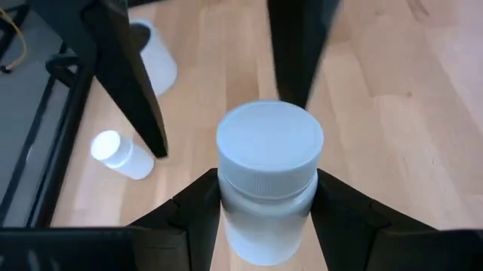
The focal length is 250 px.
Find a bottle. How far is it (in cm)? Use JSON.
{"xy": [268, 177], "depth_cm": 7.3}
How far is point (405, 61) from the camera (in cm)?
31.0
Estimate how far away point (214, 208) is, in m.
0.068
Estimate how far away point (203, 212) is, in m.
0.066
